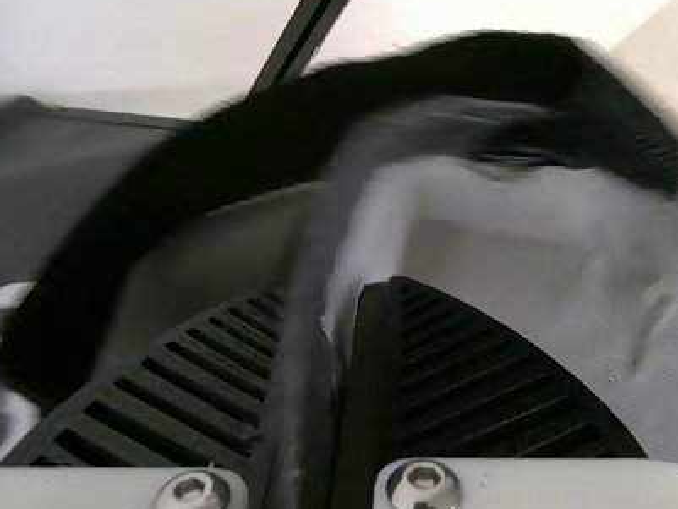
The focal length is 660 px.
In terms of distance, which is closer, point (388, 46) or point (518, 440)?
point (518, 440)

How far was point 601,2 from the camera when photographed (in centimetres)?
63.8

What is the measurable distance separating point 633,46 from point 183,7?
23.01 inches

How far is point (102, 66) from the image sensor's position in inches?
16.21

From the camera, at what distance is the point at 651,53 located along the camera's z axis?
74.2 centimetres

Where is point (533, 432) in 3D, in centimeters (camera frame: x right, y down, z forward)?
(2.6, 2.3, 8.5)

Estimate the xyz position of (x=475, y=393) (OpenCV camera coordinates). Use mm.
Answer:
(19, 19, 92)

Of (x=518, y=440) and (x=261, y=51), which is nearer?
(x=518, y=440)

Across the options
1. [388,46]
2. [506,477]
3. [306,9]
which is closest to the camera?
[506,477]

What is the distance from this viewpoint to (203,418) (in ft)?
0.291

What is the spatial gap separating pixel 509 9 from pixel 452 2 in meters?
0.083

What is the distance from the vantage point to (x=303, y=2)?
439 millimetres

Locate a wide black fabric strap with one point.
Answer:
[190,164]

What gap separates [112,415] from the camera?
90 millimetres

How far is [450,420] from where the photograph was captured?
8.8cm

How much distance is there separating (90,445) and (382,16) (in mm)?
461

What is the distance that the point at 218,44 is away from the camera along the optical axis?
44.1 cm
